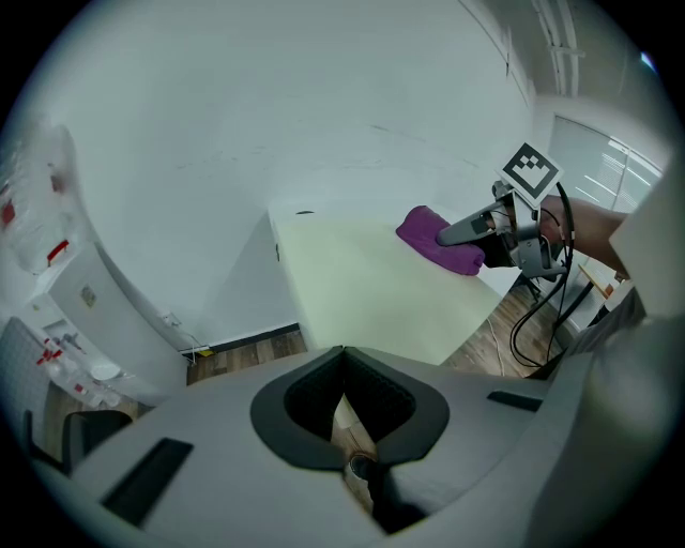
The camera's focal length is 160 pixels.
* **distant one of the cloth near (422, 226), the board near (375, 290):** the cloth
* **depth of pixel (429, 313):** 15.4cm
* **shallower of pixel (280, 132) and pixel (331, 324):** pixel (331, 324)
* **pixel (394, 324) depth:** 14.3cm
